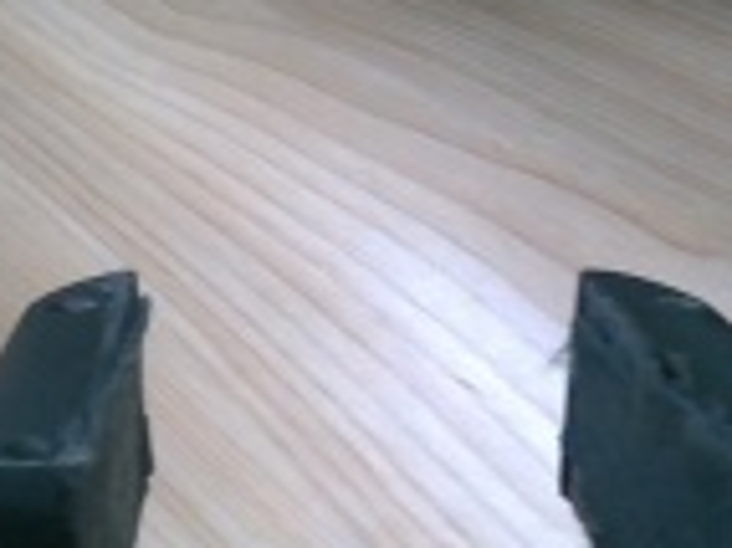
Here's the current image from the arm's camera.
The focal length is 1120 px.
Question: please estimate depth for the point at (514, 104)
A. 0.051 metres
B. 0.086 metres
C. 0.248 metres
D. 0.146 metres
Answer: C. 0.248 metres

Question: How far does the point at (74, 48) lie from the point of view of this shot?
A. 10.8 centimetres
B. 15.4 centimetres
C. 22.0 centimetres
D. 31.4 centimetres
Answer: D. 31.4 centimetres

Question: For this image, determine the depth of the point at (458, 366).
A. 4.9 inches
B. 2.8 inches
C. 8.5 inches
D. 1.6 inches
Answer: C. 8.5 inches

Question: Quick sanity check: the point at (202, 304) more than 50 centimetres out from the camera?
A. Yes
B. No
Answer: B. No

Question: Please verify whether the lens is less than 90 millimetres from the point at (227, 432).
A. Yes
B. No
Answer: B. No

